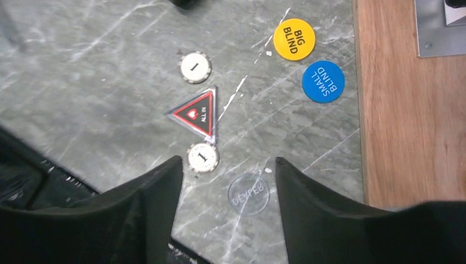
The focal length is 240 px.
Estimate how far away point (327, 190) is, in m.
0.092
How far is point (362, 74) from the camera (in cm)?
27.6
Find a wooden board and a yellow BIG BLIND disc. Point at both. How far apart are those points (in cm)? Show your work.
Wooden board: at (406, 110), depth ≈ 27.4 cm
Yellow BIG BLIND disc: at (294, 39), depth ≈ 28.5 cm
Difference across the image ≈ 15.4 cm
Depth difference = 28.5 - 27.4 = 1.1 cm
Total distance = sqrt(difference across the image^2 + depth difference^2) = sqrt(15.4^2 + 1.1^2) = 15.4 cm
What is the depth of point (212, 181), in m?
0.294
